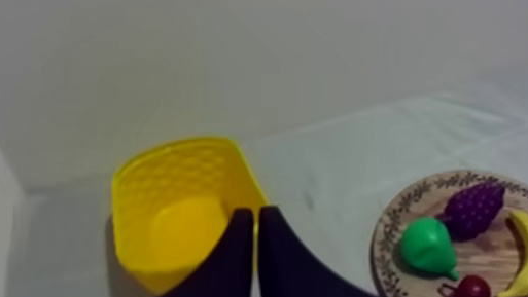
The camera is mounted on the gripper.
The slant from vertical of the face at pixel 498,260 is 89°.
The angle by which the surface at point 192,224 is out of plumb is 89°.
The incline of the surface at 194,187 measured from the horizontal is 76°.
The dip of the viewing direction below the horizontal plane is 37°.
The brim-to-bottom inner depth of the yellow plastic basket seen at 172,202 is 10.6 cm.
